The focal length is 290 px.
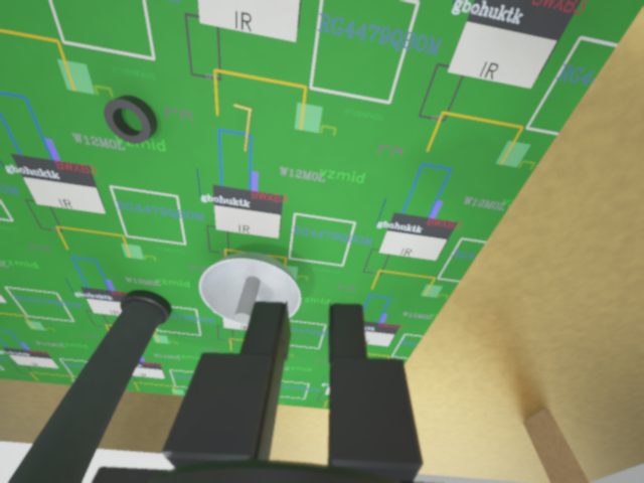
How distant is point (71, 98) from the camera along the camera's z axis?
347mm

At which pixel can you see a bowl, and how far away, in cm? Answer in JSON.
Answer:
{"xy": [233, 277], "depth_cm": 52.2}

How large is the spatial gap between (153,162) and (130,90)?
0.089 meters

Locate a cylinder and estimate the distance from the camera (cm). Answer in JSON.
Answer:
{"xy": [247, 299], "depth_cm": 48.0}

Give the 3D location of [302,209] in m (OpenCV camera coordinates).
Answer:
(-0.029, -0.047, 0.437)

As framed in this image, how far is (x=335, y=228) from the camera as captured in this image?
458 millimetres

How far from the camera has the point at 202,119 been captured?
1.175 feet

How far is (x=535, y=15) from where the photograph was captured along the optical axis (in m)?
0.289

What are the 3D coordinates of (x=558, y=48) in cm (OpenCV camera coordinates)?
(24.7, -20.1, 30.5)

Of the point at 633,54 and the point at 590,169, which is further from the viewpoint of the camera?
the point at 590,169

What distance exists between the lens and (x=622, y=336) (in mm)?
1911

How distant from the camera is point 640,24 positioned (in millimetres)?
904

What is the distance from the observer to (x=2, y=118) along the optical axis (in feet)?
1.191

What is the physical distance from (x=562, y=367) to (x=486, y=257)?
1427 millimetres

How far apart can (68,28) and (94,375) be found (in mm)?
438

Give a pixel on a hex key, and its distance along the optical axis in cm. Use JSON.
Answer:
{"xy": [248, 123], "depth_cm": 35.7}

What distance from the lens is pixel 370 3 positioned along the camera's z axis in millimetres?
286

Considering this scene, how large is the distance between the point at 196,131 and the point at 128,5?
0.128m

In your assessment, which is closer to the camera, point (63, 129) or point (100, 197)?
point (63, 129)

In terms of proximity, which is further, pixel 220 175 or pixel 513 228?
pixel 513 228
